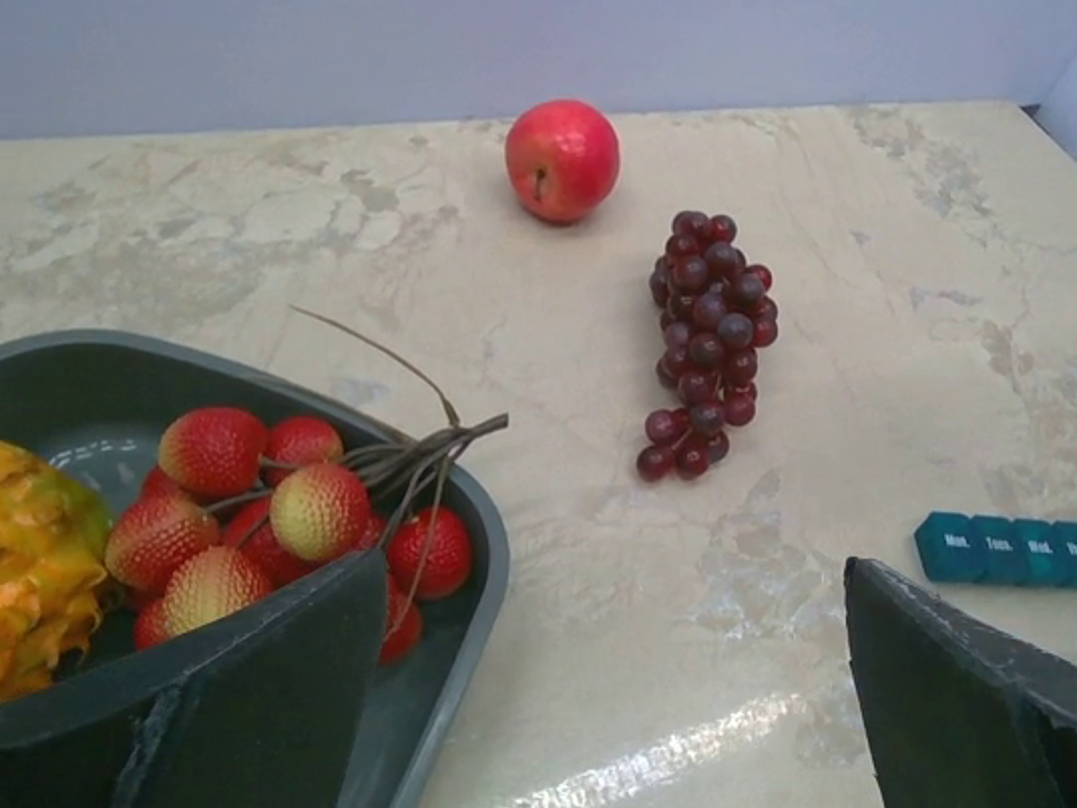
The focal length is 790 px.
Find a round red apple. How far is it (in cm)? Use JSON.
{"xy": [559, 159], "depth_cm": 51.3}
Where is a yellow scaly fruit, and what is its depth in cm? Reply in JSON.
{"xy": [41, 563], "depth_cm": 27.2}
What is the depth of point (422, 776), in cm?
28.0
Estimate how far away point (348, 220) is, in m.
0.52
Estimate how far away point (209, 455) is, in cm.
31.0
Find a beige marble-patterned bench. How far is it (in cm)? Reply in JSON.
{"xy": [905, 222], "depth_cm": 67.2}
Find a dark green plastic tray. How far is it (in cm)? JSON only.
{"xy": [121, 411], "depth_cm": 37.4}
